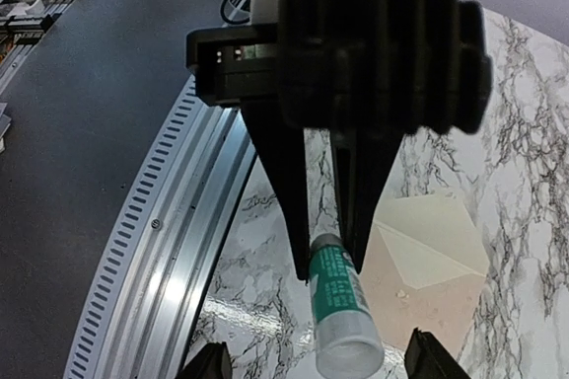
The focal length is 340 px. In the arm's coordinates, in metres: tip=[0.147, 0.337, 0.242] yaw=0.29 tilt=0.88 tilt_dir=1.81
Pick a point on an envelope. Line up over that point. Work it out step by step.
Envelope: at (426, 263)
Where the gripper would land: (311, 360)
Gap right in the picture ~ 0.140 m
Gap up in the picture ~ 0.075 m
Picture right, in the arm's axes = (cos(yaw), sin(yaw)) = (cos(0.29), sin(0.29)) = (0.958, 0.286)
Picture up, in the arm's axes = (-sin(yaw), cos(yaw)) = (-0.286, 0.958)
Move = gap right * picture right + gap up * picture up = 0.140 * (0.958, 0.286) + 0.075 * (-0.286, 0.958) = (0.113, 0.112) m
Goal = tip + move = (0.147, 0.337) + (0.113, 0.112) = (0.260, 0.449) m
Distance to move = sqrt(0.113**2 + 0.112**2) = 0.159 m
Lined up before moving (within 0.02 m)? 0.159 >= 0.02, so no
